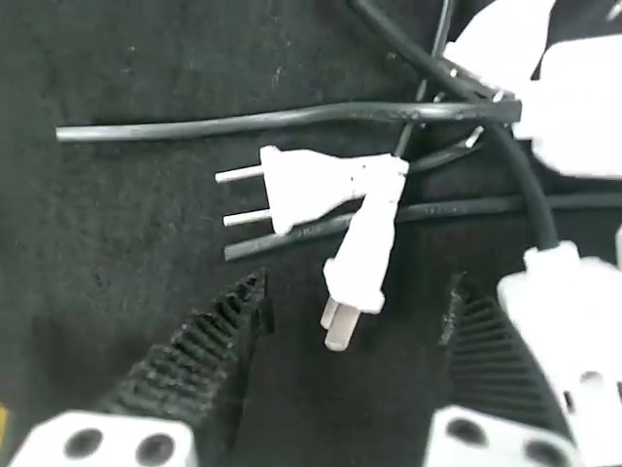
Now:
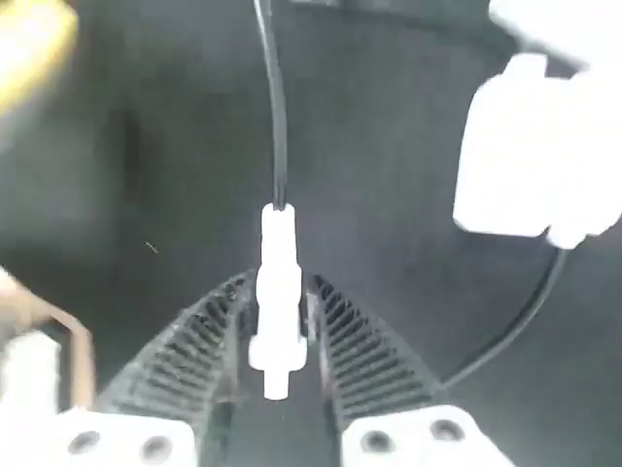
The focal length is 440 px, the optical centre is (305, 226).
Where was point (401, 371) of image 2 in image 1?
on the gripper
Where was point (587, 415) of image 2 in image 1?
out of view
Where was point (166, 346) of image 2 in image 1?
on the gripper
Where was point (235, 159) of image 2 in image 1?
[264, 427]
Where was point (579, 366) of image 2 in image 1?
out of view
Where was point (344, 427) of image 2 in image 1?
on the gripper
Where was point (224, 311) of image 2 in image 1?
on the gripper
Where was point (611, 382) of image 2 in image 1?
out of view
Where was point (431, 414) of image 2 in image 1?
on the gripper
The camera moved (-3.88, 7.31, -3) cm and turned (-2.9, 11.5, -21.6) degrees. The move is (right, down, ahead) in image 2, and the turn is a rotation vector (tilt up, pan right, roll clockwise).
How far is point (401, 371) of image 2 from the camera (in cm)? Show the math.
In image 1: it moves with the camera, so can't triangulate
Depth ≈ 9.0 cm
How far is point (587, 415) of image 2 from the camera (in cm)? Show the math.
In image 1: out of view, so can't triangulate
Depth ≈ 18.6 cm
